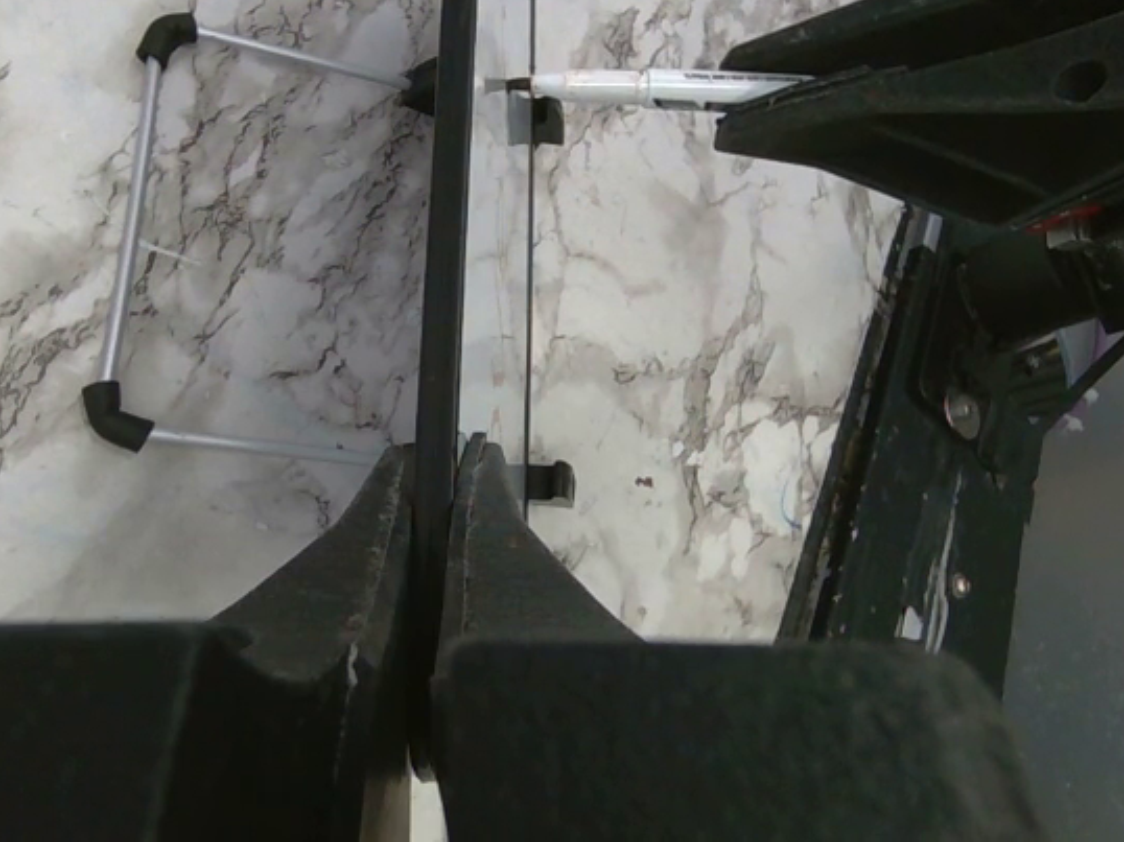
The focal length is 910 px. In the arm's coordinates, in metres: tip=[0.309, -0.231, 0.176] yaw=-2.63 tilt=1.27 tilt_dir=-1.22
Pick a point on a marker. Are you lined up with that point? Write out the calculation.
Marker: pixel (654, 88)
Going straight down, the gripper lands at: (211, 574)
Error right in the image ≈ 0.064 m
Error up in the image ≈ 0.105 m
Image right, in the arm's axes = (cos(yaw), sin(yaw)) = (cos(-2.63), sin(-2.63)) = (-0.872, -0.490)
Image up, in the arm's axes = (-sin(yaw), cos(yaw)) = (0.490, -0.872)
Move = error right × image right + error up × image up = 0.064 × (-0.872, -0.490) + 0.105 × (0.490, -0.872) = (-0.004, -0.123) m
Target = tip + move = (0.309, -0.231) + (-0.004, -0.123) = (0.305, -0.354) m
Length of the move = √((-0.004)² + (-0.123)²) = 0.123 m
Lined up (within 0.02 m)? 0.123 ≥ 0.02, so no
